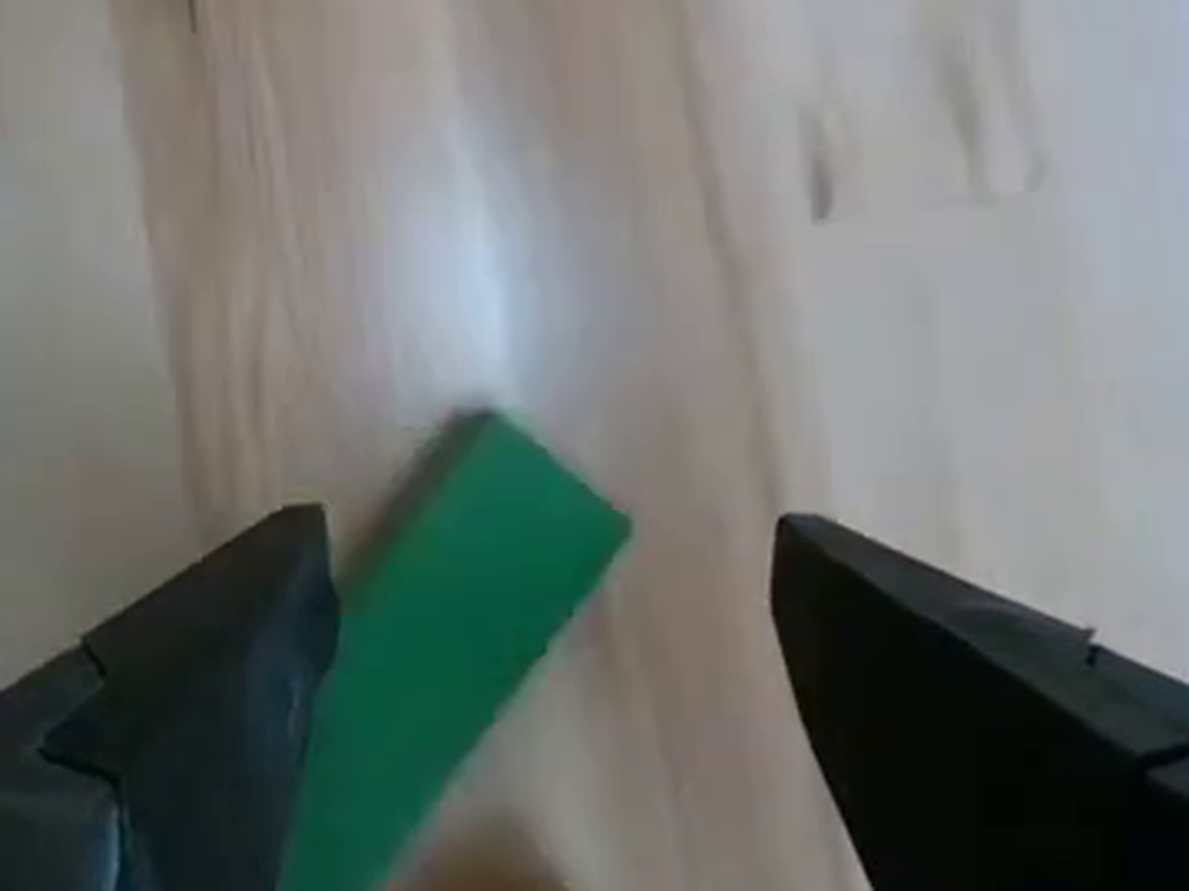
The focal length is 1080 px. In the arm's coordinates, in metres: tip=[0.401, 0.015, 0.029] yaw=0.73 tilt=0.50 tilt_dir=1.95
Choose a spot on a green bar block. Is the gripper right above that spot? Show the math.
Green bar block: pixel (495, 551)
Spot straight below the gripper: (517, 539)
Error right in the image ≈ -0.003 m
Error up in the image ≈ -0.002 m
Image right, in the arm's axes = (cos(yaw), sin(yaw)) = (cos(0.73), sin(0.73)) = (0.745, 0.667)
Image up, in the arm's axes = (-sin(yaw), cos(yaw)) = (-0.667, 0.745)
Move = error right * image right + error up * image up = -0.003 * (0.745, 0.667) + (-0.002) * (-0.667, 0.745) = (-0.001, -0.003) m
Goal = tip + move = (0.401, 0.015) + (-0.001, -0.003) = (0.400, 0.012) m
Length of the move = sqrt((-0.001)^2 + (-0.003)^2) = 0.003 m
Lined up (within 0.02 m)? 0.003 < 0.02, so yes
